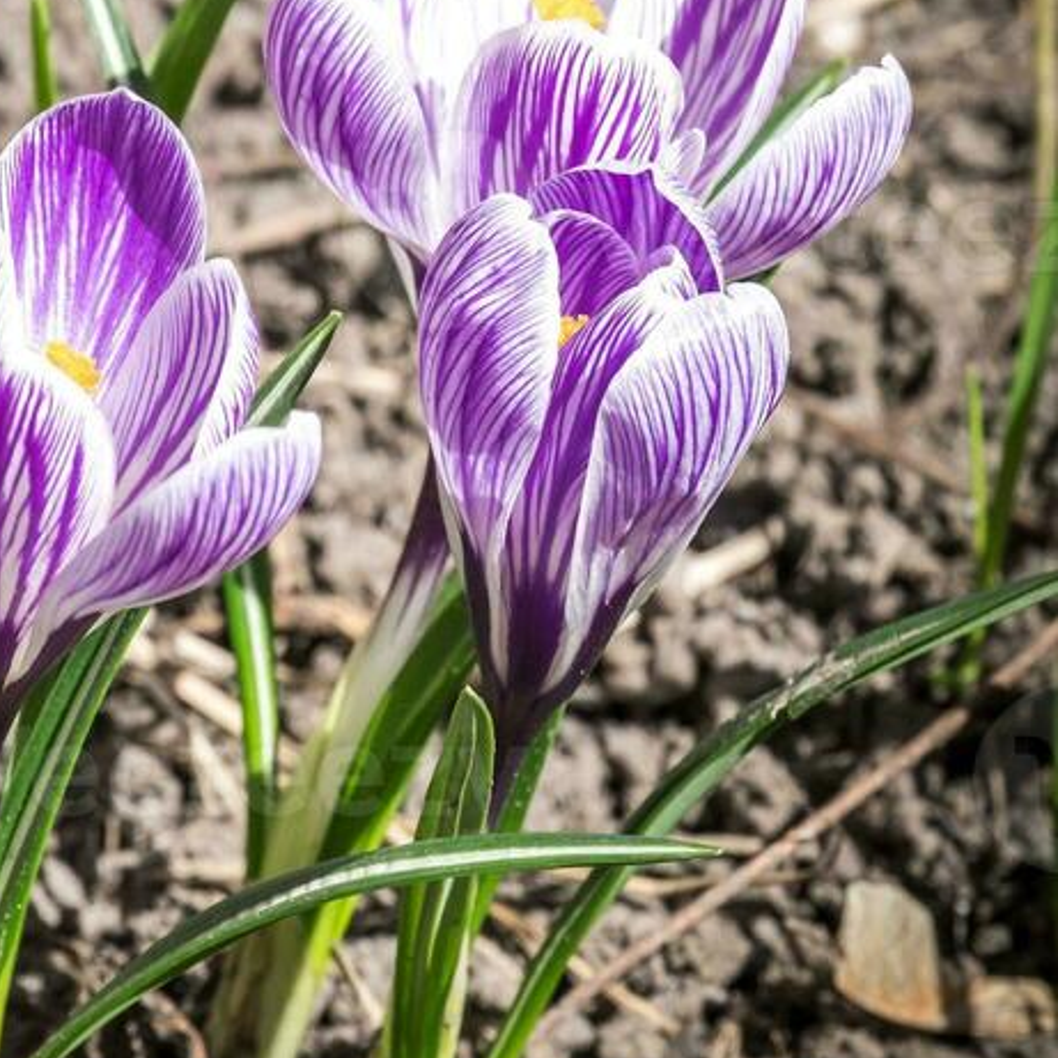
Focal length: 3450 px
please estimate depth for the flower stem at [308, 829]
I need it in millimetres. -> In camera coordinates, the flower stem at [308, 829] has a depth of 330 millimetres.
Work out how far the green leaf at [63, 747] is from the camera's viewpoint. I need it in millimetres. -> The green leaf at [63, 747] sits 312 millimetres from the camera.
What's the depth to the spot at pixel [997, 1033] (millimetres)? -> Looking through the camera, the spot at pixel [997, 1033] is about 383 millimetres away.
Estimate depth: the spot at pixel [675, 650]. I need it in millimetres. -> From where the picture was taken, the spot at pixel [675, 650] is about 412 millimetres away.
For this image, is the camera closer to the dried leaf at [891, 958] or not, when compared with the purple and white striped petal at [568, 483]? Write 1 for yes and 0 for no. -> 0
How much further away from here is the spot at pixel [983, 33] than the spot at pixel [861, 545] (millimetres)? -> Along the optical axis, the spot at pixel [983, 33] is offset behind the spot at pixel [861, 545] by 77 millimetres.
What's the z-distance of the crocus flower at [49, 402] from the camera (millimetres)? -> In this image, the depth of the crocus flower at [49, 402] is roughly 279 millimetres.
